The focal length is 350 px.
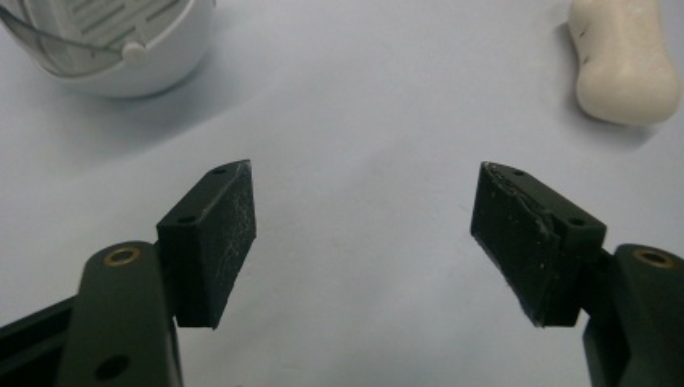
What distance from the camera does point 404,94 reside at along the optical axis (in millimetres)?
204

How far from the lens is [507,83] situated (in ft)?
0.702

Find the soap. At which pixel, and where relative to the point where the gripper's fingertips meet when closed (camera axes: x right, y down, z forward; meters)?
(621, 66), offset (0.144, -0.063, 0.077)

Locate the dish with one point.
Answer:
(113, 44)

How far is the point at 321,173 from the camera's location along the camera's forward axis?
17.9 centimetres

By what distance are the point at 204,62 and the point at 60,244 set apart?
118 mm

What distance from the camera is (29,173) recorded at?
0.166 metres

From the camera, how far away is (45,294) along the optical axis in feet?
0.481

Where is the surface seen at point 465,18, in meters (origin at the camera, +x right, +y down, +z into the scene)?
(0.082, -0.117, 0.233)

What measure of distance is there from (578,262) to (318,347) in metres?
0.108

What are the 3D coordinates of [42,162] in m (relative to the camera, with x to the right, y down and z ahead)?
(-0.146, -0.016, 0.169)

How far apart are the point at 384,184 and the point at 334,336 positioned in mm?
77

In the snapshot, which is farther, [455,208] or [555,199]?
[455,208]

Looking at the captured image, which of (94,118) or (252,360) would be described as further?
(94,118)

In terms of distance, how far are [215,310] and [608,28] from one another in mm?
247

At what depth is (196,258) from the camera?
7.4 centimetres

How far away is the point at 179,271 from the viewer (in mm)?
75

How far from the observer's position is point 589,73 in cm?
19.2

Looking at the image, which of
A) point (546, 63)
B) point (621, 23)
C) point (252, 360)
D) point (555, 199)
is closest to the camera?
point (555, 199)
